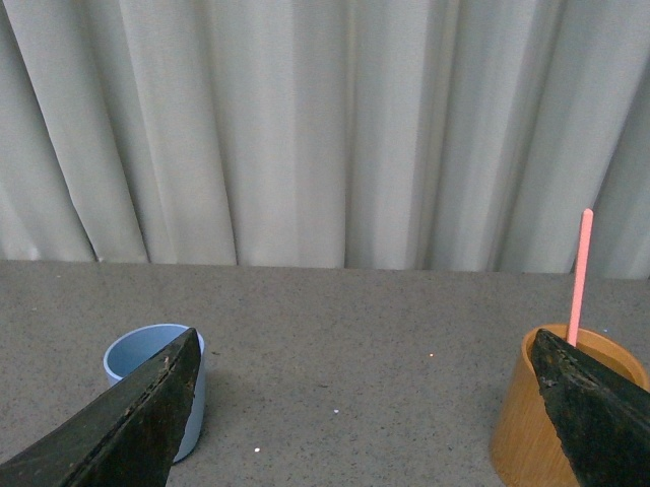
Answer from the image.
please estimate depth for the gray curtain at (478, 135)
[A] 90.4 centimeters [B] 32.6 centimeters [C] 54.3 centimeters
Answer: C
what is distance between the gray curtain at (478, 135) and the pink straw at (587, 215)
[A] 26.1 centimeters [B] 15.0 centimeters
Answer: A
